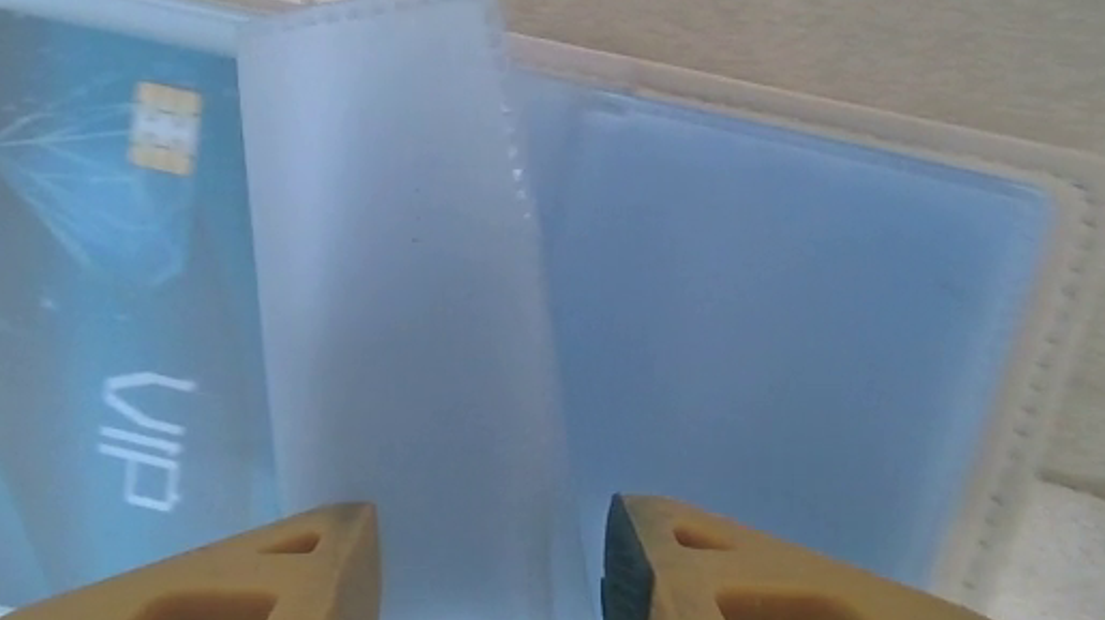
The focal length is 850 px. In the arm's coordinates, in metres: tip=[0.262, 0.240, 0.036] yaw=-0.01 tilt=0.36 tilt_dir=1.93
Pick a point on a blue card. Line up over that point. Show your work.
Blue card: at (95, 415)
Going straight down, the gripper lands at: (510, 498)
Error right in the image ≈ -0.062 m
Error up in the image ≈ 0.004 m
Image right, in the arm's axes = (cos(yaw), sin(yaw)) = (cos(-0.01), sin(-0.01)) = (1.000, -0.010)
Image up, in the arm's axes = (-sin(yaw), cos(yaw)) = (0.010, 1.000)
Move = error right · image right + error up · image up = -0.062 · (1.000, -0.010) + 0.004 · (0.010, 1.000) = (-0.062, 0.005) m
Goal = tip + move = (0.262, 0.240) + (-0.062, 0.005) = (0.200, 0.245) m
Distance to move = √((-0.062)² + 0.005²) = 0.062 m
Lined up to begin with (within 0.02 m)? 0.062 ≥ 0.02, so no
